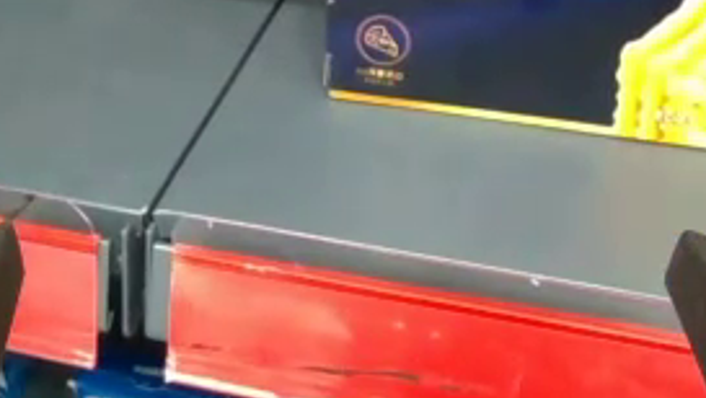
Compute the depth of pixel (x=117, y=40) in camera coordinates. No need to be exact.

33 centimetres.

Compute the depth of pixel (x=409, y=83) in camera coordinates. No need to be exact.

30 centimetres.

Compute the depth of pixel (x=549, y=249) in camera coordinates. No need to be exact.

25 centimetres.

